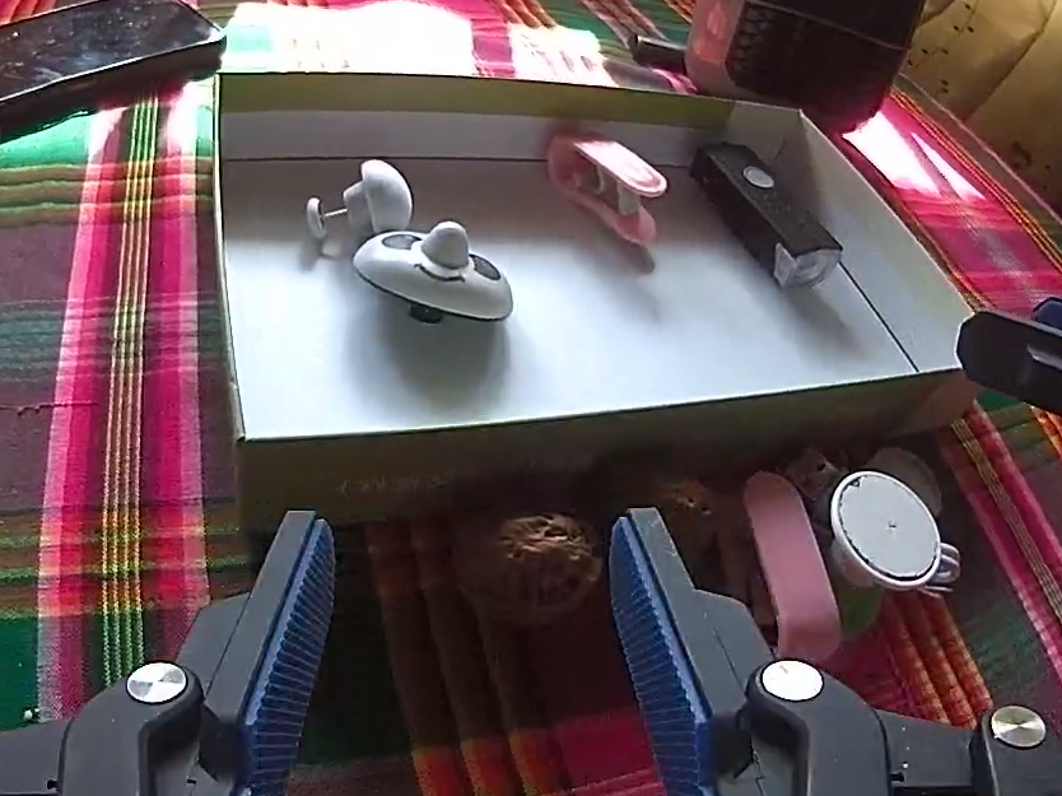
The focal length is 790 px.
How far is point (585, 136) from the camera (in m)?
0.28
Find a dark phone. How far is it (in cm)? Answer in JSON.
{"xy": [12, 78], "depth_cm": 25.8}
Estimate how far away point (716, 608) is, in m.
0.09
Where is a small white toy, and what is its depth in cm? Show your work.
Pixel: (437, 274)
Edges: (358, 273), (499, 270)
Apparent span = √((499 - 358)² + (273 - 270)²) = 141 px
True span ≈ 3.9 cm
Depth = focal length · true span / apparent span = 790 · 3.9 / 141 = 21.9 cm
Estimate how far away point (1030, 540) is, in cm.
21.5
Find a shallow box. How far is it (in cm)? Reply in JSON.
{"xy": [373, 434], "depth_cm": 15.1}
